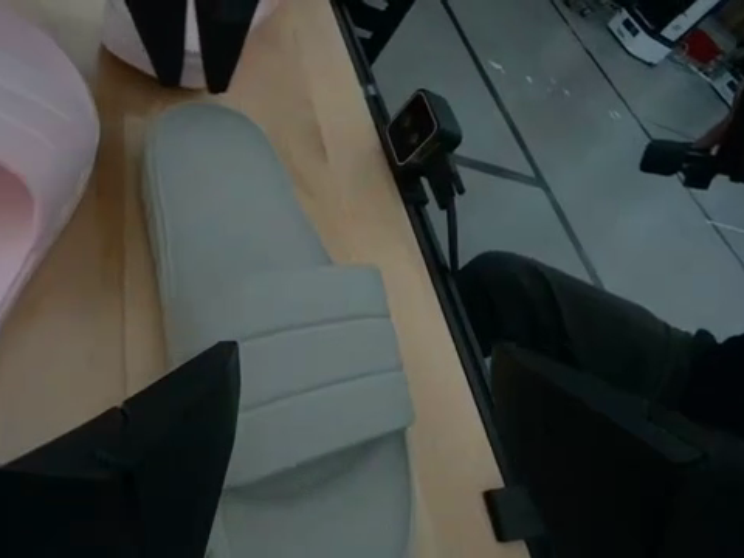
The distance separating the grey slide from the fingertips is 0.136 meters.
